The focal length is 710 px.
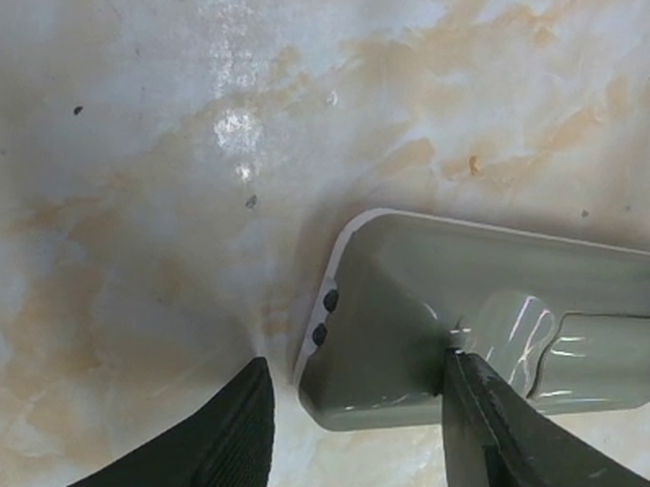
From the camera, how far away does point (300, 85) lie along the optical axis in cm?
13.1

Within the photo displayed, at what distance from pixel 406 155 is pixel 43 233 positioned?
0.238 feet

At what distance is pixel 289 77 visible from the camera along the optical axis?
12.9 centimetres

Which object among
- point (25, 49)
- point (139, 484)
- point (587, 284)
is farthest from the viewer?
point (587, 284)

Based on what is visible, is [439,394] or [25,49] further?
[439,394]

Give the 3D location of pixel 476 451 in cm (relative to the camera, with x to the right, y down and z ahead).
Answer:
(2.5, 3.4, 11.1)

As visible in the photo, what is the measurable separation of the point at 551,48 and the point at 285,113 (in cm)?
6.7

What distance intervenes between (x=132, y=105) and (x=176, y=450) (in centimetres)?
5.6

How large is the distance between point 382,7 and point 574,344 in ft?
0.30

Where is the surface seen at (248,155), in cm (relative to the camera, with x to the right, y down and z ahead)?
(-1.4, -1.6, 13.1)

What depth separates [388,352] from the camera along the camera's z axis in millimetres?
143

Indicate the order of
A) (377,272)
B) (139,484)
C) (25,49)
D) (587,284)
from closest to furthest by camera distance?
(139,484)
(25,49)
(377,272)
(587,284)

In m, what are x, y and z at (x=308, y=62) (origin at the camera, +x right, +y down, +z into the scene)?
(-0.003, -0.033, 0.130)

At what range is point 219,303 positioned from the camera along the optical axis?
140 mm

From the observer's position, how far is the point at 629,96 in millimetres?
178

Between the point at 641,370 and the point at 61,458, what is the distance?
0.464 ft

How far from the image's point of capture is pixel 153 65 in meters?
0.12

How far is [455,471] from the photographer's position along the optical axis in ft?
0.44

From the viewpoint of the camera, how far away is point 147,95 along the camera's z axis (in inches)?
4.63

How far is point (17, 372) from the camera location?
12.4cm

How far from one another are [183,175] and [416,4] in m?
0.06

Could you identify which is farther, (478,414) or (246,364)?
(246,364)

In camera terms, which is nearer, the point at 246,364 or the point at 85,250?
the point at 85,250
